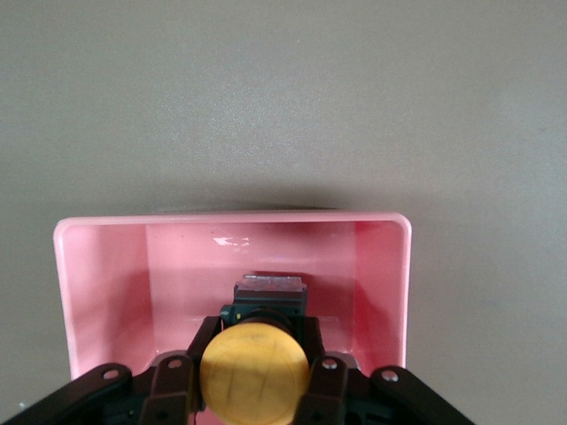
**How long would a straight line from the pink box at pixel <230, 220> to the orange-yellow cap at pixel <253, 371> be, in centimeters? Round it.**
roughly 7 cm

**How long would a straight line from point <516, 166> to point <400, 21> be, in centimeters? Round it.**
roughly 11 cm

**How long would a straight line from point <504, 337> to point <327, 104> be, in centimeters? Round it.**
roughly 19 cm

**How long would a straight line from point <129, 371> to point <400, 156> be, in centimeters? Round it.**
roughly 18 cm

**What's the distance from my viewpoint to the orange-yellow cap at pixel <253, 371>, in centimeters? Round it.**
Depth: 12 cm.

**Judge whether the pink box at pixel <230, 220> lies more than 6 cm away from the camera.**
yes

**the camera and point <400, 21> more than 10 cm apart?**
yes

